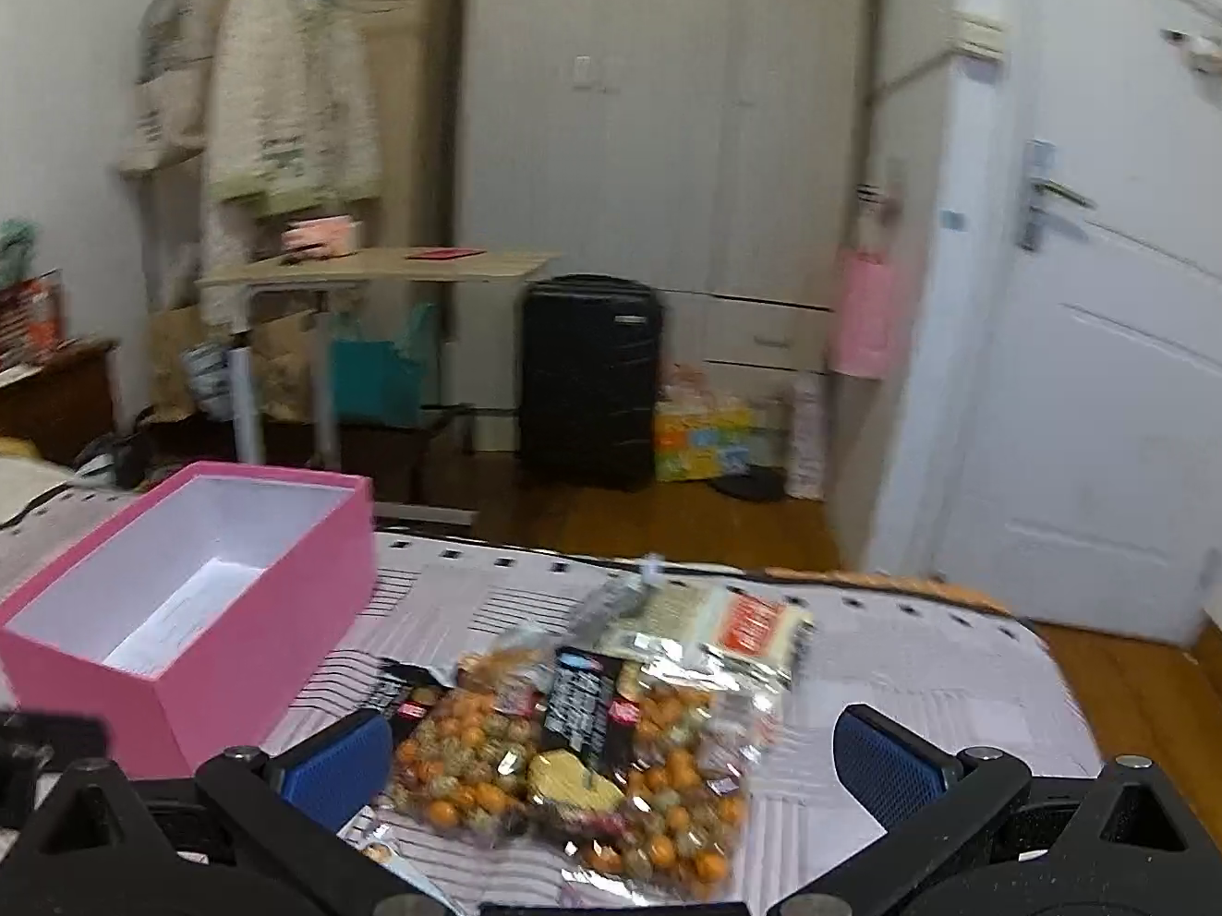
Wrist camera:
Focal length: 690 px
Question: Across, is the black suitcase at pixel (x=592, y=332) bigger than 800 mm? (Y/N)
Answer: N

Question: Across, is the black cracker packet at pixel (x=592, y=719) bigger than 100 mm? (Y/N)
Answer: N

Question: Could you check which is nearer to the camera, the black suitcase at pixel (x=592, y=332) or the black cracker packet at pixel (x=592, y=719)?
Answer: The black cracker packet, I think.

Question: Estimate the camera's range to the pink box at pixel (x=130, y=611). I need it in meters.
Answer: 0.51 m or so.

